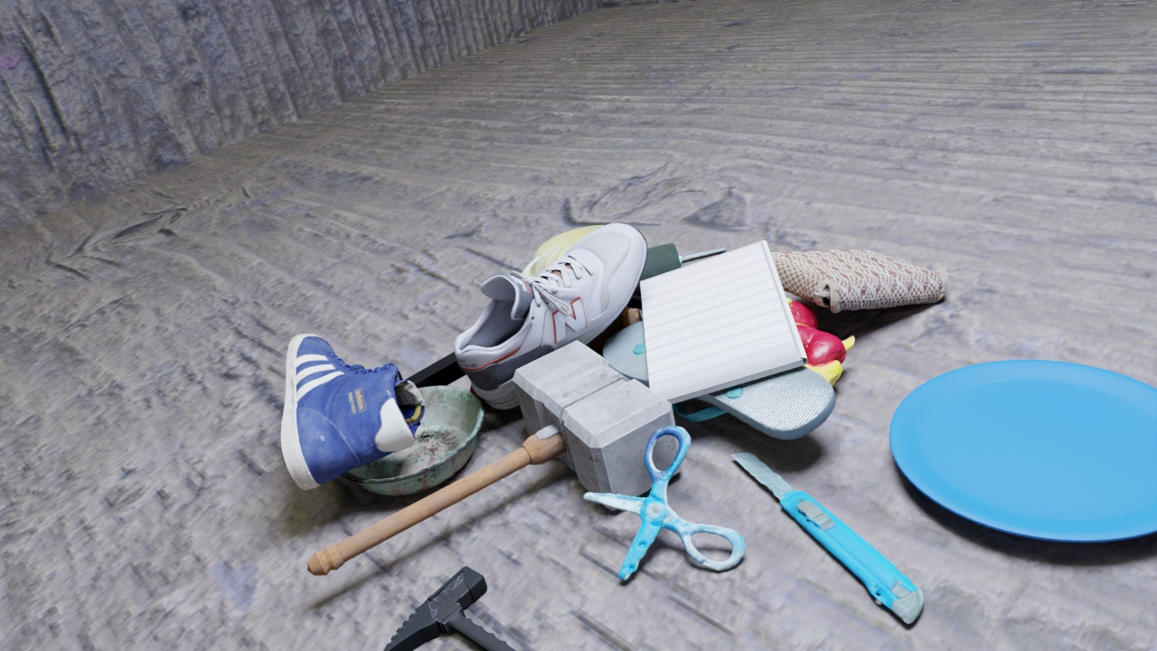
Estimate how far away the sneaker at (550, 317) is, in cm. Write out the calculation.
Opposite edges: (465, 375), (635, 228)
Real size across the view ≈ 22.3 cm
Size in the image = √((635 − 465)² + (375 − 228)²) = 225 px
Focal length ≈ 830 px
Depth = focal length × real size ÷ size in the image = 830 × 22.3 ÷ 225 = 82.3 cm
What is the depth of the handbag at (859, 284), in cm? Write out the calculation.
Opposite edges: (782, 284), (944, 277)
Real size across the view ≈ 17.6 cm
Size in the image = √((944 − 782)² + (284 − 277)²) = 162 px
Depth = focal length × real size ÷ size in the image = 830 × 17.6 ÷ 162 = 90.2 cm
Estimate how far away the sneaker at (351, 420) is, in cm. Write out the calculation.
Opposite edges: (309, 333), (309, 489)
Real size across the view ≈ 15.7 cm
Size in the image = 489 − 333 = 156 px
Depth = focal length × real size ÷ size in the image = 830 × 15.7 ÷ 156 = 83.5 cm
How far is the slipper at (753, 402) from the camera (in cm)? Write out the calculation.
Opposite edges: (620, 330), (828, 417)
Real size across the view ≈ 21.6 cm
Size in the image = √((828 − 620)² + (417 − 330)²) = 225 px
Depth = focal length × real size ÷ size in the image = 830 × 21.6 ÷ 225 = 79.7 cm
